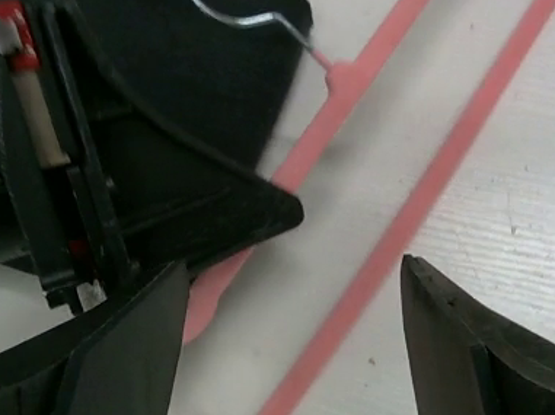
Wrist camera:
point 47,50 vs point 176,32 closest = point 47,50
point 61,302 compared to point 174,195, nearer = point 61,302
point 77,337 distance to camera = 10 cm
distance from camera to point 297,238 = 28 cm
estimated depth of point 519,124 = 27 cm
